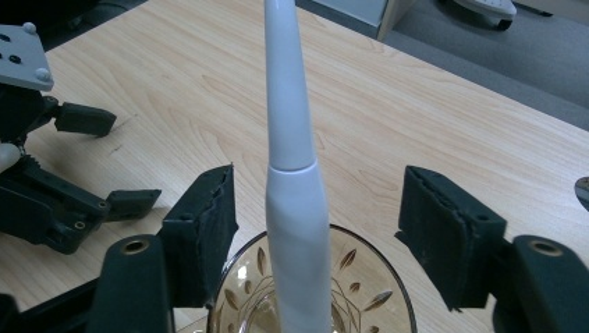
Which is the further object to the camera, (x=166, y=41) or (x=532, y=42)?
(x=532, y=42)

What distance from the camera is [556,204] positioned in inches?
10.43

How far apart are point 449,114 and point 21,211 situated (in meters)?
0.355

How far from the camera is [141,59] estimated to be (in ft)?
1.107

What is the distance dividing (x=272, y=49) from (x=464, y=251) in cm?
6.3

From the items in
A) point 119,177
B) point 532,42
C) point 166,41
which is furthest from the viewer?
point 532,42

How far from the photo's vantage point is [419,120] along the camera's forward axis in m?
0.309

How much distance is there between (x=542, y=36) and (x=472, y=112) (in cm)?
158.2

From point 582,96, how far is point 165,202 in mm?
1615

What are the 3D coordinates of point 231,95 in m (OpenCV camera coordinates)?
(-0.065, -0.074, 0.315)

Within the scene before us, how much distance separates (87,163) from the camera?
26.2cm

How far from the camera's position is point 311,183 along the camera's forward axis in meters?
0.084

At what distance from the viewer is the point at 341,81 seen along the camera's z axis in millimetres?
335

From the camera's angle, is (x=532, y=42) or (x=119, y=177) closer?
(x=119, y=177)

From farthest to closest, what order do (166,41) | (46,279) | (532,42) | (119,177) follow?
(532,42) > (166,41) > (119,177) > (46,279)

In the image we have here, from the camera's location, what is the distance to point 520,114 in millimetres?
323

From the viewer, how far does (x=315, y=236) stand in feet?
0.293

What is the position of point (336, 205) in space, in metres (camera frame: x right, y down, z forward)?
(0.034, 0.032, 0.251)

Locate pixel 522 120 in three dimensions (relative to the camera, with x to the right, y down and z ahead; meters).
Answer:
(0.241, -0.049, 0.319)

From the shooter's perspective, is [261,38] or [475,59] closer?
[261,38]

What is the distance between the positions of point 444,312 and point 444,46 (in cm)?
142.3

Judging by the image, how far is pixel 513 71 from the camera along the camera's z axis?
4.187 ft

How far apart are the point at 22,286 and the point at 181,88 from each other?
8.24 inches
